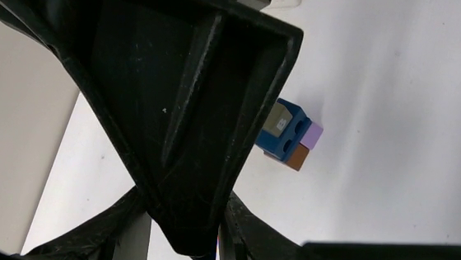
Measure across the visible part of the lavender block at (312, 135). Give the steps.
Actual span ≈ 2.9 cm
Edge pixels: (306, 146), (318, 125)
Span in pixels = √((318 - 306)² + (146 - 125)²) = 24 px
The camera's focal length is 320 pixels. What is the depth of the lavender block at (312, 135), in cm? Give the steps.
Distance from the camera = focal length × actual span / span in pixels = 320 × 2.9 / 24 = 38.7 cm
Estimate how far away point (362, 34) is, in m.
0.402
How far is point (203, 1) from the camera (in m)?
0.084
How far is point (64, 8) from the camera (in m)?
0.081
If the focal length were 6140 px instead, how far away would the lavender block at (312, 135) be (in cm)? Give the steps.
Distance from the camera = focal length × actual span / span in pixels = 6140 × 2.9 / 24 = 741.9 cm
